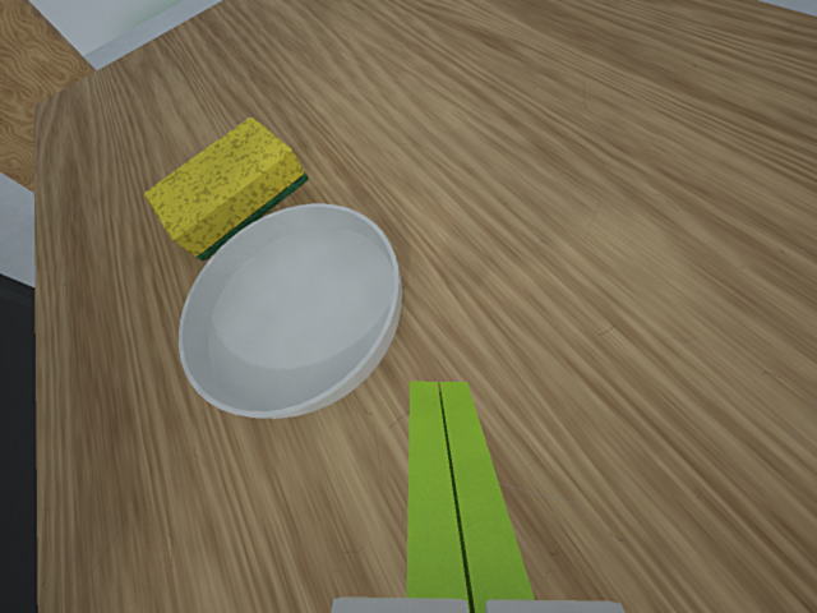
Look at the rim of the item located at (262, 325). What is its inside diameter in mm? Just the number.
137
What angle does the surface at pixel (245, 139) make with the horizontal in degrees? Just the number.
0
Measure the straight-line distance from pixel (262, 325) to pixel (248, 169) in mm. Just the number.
120
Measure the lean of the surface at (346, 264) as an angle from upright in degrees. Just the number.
90
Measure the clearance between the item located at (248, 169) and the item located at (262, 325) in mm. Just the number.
26
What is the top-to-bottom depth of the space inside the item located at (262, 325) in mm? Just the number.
18
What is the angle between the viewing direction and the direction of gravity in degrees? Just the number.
29
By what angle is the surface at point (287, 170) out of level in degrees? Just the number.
90
